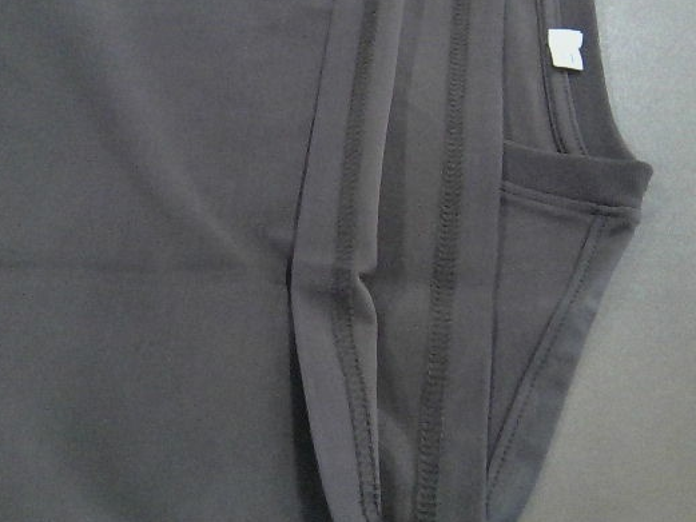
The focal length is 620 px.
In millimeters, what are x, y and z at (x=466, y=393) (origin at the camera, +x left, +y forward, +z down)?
(-38, 201, 42)

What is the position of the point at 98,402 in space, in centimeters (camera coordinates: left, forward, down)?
(8.2, 20.2, 4.6)

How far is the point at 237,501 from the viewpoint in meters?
0.19

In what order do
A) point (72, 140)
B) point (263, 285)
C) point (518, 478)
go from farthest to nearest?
point (72, 140) > point (263, 285) > point (518, 478)

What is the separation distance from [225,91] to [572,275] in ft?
0.49

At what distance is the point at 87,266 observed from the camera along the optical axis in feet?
0.72

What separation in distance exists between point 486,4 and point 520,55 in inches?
1.10

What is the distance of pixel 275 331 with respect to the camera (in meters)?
0.21

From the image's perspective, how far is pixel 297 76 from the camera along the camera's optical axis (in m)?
0.24

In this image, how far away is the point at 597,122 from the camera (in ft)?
0.77

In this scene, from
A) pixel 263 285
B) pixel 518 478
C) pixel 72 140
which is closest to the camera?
pixel 518 478

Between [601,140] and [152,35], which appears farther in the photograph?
[152,35]

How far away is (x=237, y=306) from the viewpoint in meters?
0.21

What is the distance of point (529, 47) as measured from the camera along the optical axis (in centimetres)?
24.8

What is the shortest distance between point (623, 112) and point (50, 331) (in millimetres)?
225

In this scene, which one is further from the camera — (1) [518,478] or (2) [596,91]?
(2) [596,91]

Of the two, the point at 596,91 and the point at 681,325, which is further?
the point at 596,91

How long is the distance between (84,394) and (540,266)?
0.16 m

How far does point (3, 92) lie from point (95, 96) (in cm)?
3.9

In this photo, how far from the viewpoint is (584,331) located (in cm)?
20.9

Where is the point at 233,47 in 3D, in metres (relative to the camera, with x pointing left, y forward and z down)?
(0.047, 0.250, -0.088)

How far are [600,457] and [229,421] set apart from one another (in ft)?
0.39

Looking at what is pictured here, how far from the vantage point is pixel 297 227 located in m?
0.22
